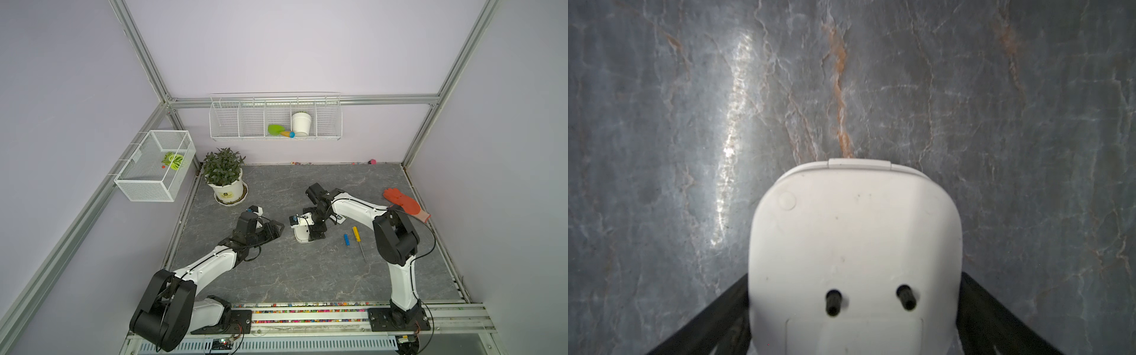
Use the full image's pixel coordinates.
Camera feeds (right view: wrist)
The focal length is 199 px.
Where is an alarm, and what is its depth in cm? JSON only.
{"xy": [854, 221], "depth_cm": 7.2}
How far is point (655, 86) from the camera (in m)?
0.110
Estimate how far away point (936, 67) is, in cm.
11.7
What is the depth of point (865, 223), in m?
0.072
